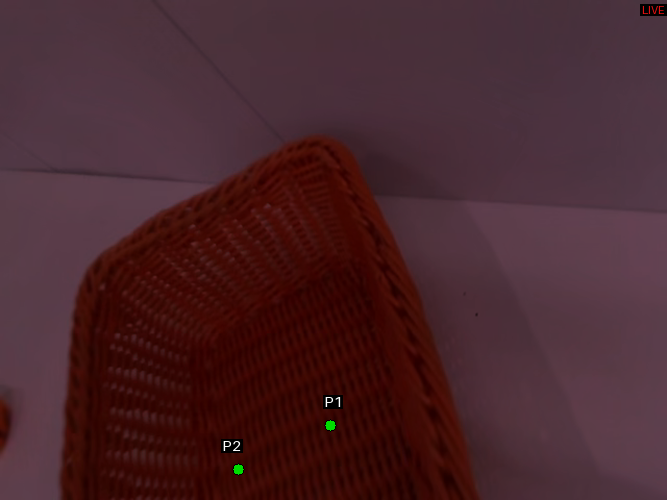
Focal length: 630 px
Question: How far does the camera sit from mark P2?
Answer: Mark P2 lies at roughly 41.4 cm from the camera.

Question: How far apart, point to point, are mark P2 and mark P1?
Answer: Measured in 3D, the distance from mark P2 to mark P1 is 7.1 cm.

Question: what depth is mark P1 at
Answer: In camera coordinates, mark P1 has a depth of 39.8 cm.

